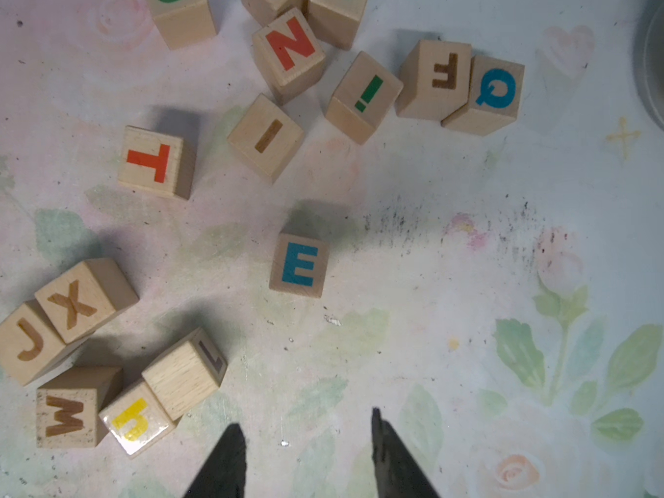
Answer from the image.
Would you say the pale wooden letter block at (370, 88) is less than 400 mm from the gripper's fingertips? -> Yep
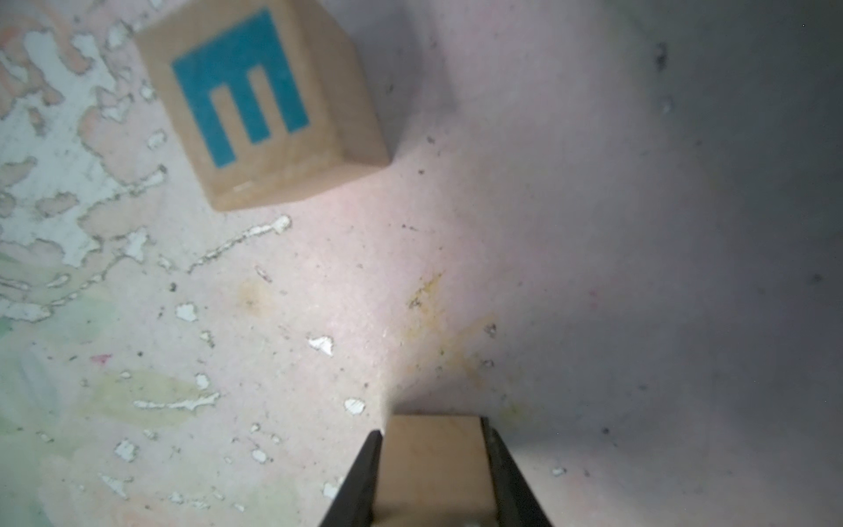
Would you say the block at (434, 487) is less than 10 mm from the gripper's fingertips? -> Nope
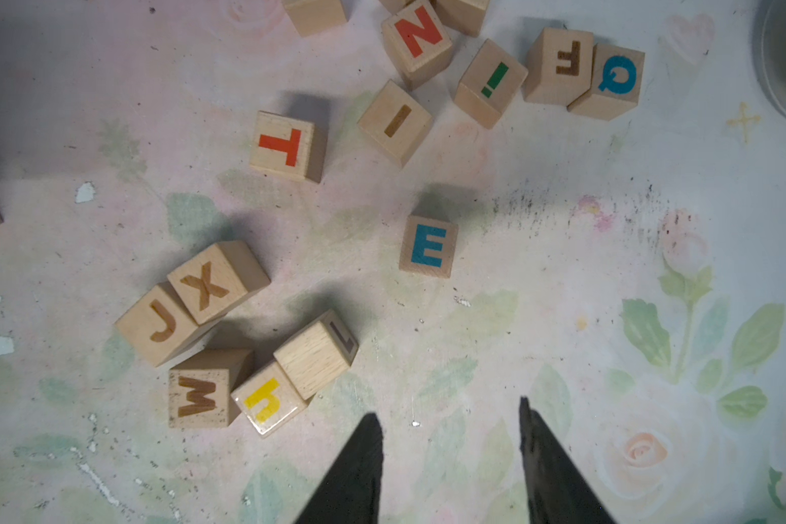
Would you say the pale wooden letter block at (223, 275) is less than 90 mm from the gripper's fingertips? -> Nope
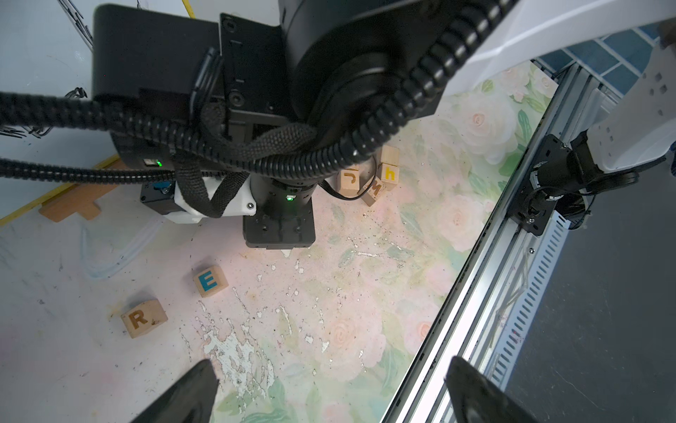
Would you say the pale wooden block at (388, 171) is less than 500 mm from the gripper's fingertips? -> Yep
